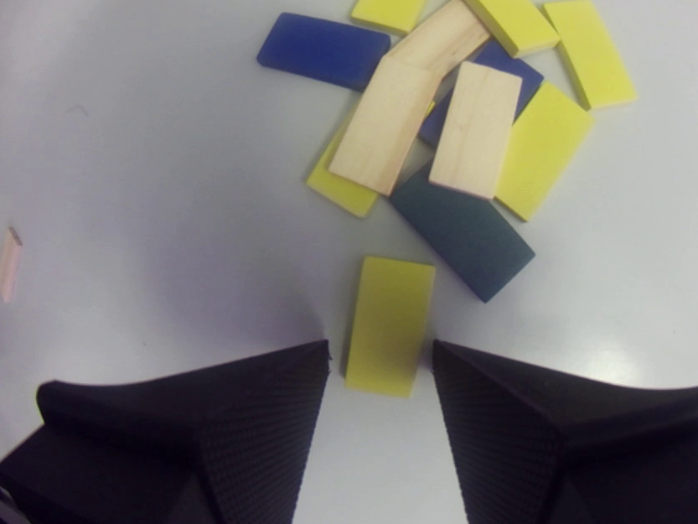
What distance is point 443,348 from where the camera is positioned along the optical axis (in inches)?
4.60

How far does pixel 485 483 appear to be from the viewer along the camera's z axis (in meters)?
0.083

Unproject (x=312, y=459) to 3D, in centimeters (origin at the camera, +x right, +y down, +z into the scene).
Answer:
(-1.4, 7.1, 12.5)

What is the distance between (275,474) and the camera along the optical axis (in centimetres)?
9.2

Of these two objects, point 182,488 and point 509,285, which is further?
point 509,285

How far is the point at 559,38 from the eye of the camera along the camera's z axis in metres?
0.095

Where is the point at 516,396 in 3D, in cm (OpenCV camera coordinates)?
(3.3, 2.7, 6.8)

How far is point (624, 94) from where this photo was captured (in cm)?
9.3

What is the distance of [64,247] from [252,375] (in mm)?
129

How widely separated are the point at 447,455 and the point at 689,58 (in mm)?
179

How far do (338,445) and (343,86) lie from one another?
0.120 metres

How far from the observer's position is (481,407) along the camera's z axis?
0.086m

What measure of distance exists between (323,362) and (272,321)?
0.070 feet

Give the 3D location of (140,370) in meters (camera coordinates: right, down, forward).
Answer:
(-0.087, 0.045, 0.138)

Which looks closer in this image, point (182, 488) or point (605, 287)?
point (182, 488)

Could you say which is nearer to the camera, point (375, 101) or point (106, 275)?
point (375, 101)

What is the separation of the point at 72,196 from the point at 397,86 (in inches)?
5.92

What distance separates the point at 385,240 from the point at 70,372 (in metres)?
0.167

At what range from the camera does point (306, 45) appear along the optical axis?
0.112 m

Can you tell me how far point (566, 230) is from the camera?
105 mm

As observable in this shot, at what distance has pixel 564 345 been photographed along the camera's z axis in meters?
0.107

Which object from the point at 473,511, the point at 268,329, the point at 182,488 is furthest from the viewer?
the point at 268,329

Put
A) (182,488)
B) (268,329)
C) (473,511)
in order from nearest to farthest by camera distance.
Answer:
(182,488), (473,511), (268,329)
